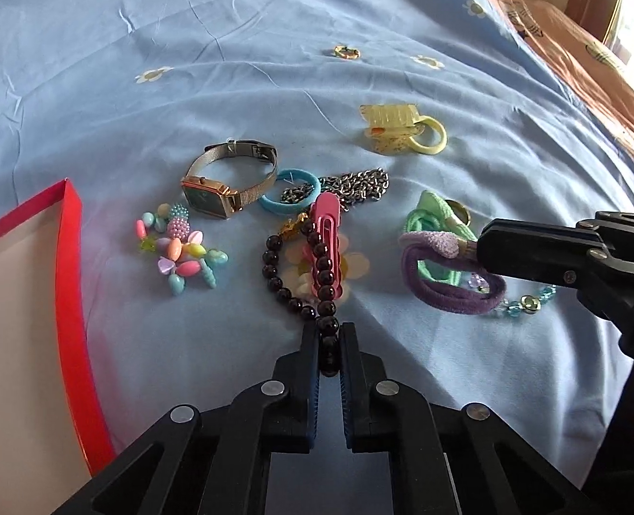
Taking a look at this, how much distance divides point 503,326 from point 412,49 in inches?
15.35

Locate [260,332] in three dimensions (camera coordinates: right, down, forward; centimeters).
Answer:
(-2.6, 3.4, 12.9)

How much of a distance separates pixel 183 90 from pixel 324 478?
1.018 ft

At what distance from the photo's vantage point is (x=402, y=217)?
165mm

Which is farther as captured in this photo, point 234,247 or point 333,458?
point 234,247

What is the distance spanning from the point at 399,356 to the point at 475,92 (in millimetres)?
280

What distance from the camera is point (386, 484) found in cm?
8.7

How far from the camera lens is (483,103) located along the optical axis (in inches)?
9.18

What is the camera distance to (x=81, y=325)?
0.119 meters

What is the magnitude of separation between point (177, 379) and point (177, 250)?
65mm

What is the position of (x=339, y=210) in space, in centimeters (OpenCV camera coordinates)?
(1.3, -2.7, 17.0)

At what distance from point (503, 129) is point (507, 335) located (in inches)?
8.09

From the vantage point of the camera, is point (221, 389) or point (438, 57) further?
point (438, 57)

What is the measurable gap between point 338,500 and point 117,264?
0.166m

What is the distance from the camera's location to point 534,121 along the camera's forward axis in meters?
0.225

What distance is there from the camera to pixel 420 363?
11.5 cm

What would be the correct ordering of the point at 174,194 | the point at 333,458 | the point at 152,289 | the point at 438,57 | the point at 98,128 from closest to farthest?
the point at 333,458
the point at 152,289
the point at 174,194
the point at 98,128
the point at 438,57

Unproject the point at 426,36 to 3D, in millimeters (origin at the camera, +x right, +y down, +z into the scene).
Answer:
(187, -387, 381)

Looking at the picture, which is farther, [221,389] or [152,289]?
[152,289]

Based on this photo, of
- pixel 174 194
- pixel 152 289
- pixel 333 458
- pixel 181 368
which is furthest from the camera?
pixel 174 194

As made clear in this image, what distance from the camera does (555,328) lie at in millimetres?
119

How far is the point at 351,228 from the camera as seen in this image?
0.163 metres

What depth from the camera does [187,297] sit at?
137mm
